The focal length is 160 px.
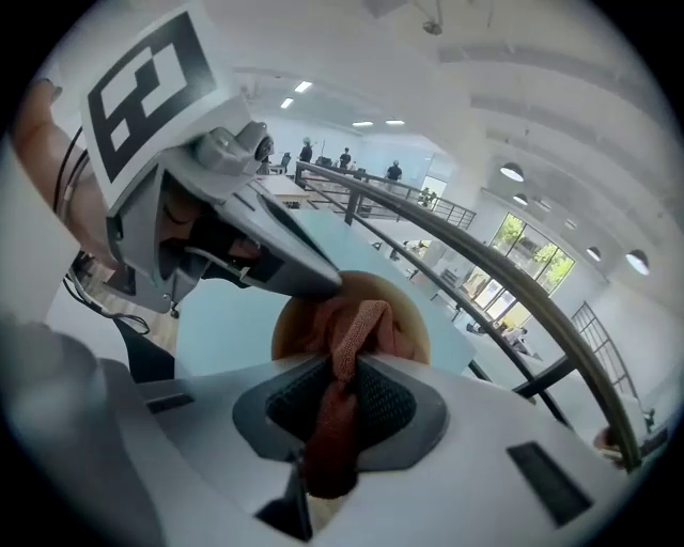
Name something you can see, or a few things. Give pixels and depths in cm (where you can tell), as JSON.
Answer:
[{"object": "rust-red cloth", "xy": [344, 342]}, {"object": "bowl", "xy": [416, 324], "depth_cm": 10.9}]

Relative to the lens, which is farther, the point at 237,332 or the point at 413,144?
the point at 413,144

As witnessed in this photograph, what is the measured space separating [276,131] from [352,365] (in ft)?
22.011

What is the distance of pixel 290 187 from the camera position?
1.643 metres

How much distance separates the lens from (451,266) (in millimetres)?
6488

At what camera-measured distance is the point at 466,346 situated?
1.445 ft

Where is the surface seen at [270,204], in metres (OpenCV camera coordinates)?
(-0.055, -0.053, 0.112)

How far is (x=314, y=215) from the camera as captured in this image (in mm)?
1051

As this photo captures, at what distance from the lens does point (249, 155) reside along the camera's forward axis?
74 millimetres

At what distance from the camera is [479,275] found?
5.616 m

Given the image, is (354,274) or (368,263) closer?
(354,274)

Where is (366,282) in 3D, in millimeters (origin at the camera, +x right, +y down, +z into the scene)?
(17, 7, 121)

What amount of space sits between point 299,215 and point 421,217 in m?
0.732

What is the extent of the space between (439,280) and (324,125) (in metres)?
6.358

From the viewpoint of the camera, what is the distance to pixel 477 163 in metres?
3.569

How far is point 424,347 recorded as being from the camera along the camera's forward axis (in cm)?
10.3

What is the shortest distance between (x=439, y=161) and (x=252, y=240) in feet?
20.011
